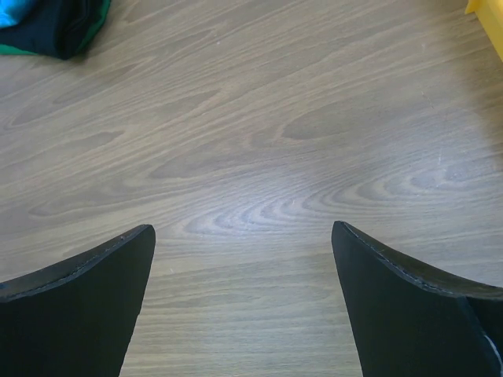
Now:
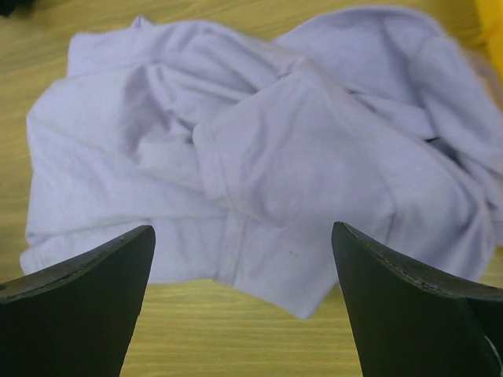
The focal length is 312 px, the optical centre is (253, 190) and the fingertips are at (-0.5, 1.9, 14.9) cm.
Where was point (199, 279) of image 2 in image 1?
[216, 279]
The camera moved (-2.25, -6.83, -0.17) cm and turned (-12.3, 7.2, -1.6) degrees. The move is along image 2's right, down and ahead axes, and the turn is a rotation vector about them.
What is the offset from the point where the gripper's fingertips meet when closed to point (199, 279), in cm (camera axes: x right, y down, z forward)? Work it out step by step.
Match in image 1: (216, 279)
Lens distortion: small
Corrected for the turn = (216, 279) rotated by (12.3, -7.2, 1.6) degrees = (176, 209)
Disparity in y = 209 − 279 = -70 px
Pixels from centre = 209 − 190 = 19 px
Depth = (focal length × move down − pixels from centre × move ahead) ÷ disparity = (312 × (-6.83) − 19 × (-0.17)) ÷ (-70) = (-2130.96 − (-3.23)) ÷ (-70) = -2127.73 ÷ (-70) = 30.4 cm
Right of the camera = (x − centre x) × depth ÷ focal length = (199 − 253) × 30.4 ÷ 312 = -5.3 cm
Down from the camera = (y − centre y) × depth ÷ focal length = (279 − 190) × 30.4 ÷ 312 = 8.7 cm
Offset = (right, down, depth) − fingertips = (-5.3, 8.7, 30.4) − (-0.5, 1.9, 14.9) = (-4.8, 6.8, 15.5) cm
Would closing now pinch that exact spot? no
